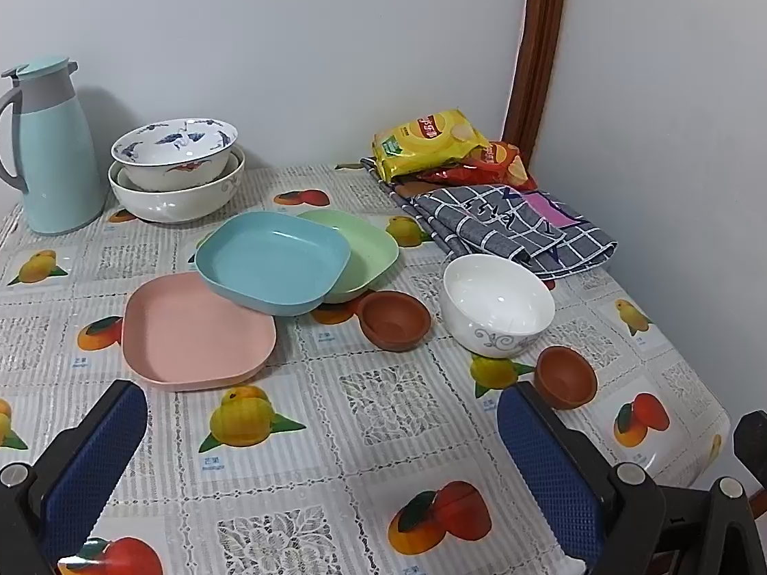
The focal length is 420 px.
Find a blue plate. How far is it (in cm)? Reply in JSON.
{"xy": [275, 262], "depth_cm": 43.5}
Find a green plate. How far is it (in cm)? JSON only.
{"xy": [373, 250], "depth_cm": 51.9}
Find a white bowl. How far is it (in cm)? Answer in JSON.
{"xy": [495, 306], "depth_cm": 44.0}
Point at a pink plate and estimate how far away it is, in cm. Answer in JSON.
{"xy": [184, 337], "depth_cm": 38.3}
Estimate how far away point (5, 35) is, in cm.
43.2
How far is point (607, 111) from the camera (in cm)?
59.0
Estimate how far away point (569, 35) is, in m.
0.622
